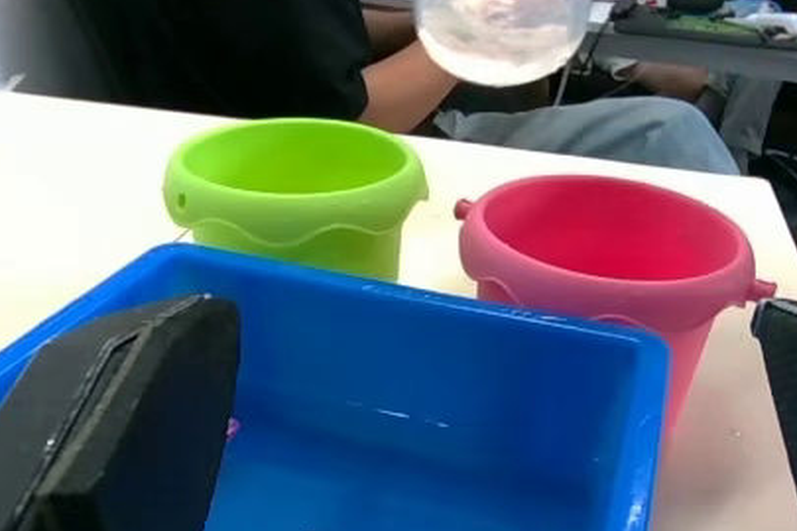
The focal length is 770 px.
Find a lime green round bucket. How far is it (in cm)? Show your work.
Pixel: (302, 197)
Edges: (170, 162), (409, 210)
Size in pixels = sqrt((409 - 170)^2 + (210 - 162)^2) = 244 px
True size: about 10.5 cm
Distance from the camera = focal length * true size / size in pixels = 770 * 10.5 / 244 = 33.1 cm
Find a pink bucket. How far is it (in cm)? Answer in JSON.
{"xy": [634, 254], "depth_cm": 34.6}
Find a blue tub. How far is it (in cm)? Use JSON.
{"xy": [459, 441], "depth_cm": 28.2}
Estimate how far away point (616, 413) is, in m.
0.254
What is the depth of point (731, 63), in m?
1.055
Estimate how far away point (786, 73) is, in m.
1.040
